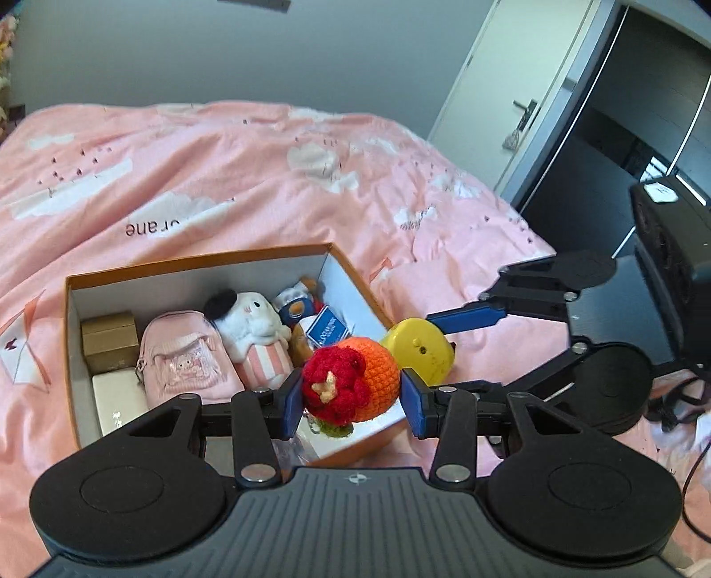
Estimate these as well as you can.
[request] What's the range from the camera to the surface at (616, 239), in centimeters?
[reply] ~145.7 centimetres.
[request] the depth at the white plush located at (255, 329), in centimeters?
[reply] ~29.5 centimetres.
[request] Give the depth of the pink pouch located at (179, 355) relative to the camera. [centimeters]
[reply] ~25.7 centimetres.
[request] For the pink duvet located at (266, 177) and the surface at (406, 125), which is farther from the camera?
[reply] The surface at (406, 125).
